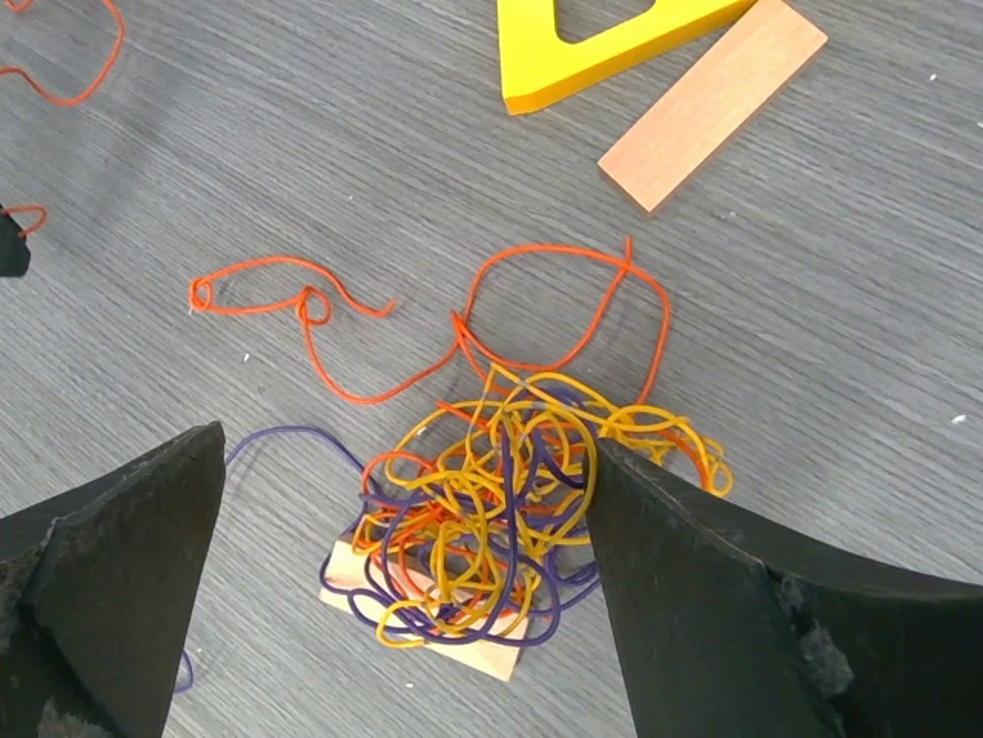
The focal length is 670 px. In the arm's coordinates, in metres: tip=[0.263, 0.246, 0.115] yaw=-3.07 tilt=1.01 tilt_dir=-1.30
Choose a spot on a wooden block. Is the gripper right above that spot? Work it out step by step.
Wooden block: at (770, 45)
Spot straight below the gripper: (485, 441)
Offset right in the image ≈ 0.096 m
Offset up in the image ≈ 0.127 m
Image right, in the arm's axes = (cos(yaw), sin(yaw)) = (cos(-3.07), sin(-3.07)) = (-0.997, -0.072)
Image up, in the arm's axes = (-sin(yaw), cos(yaw)) = (0.072, -0.997)
Move = offset right * image right + offset up * image up = 0.096 * (-0.997, -0.072) + 0.127 * (0.072, -0.997) = (-0.087, -0.134) m
Goal = tip + move = (0.263, 0.246) + (-0.087, -0.134) = (0.176, 0.112) m
Length of the move = sqrt((-0.087)^2 + (-0.134)^2) = 0.160 m
Lined up (within 0.02 m)? 0.160 >= 0.02, so no
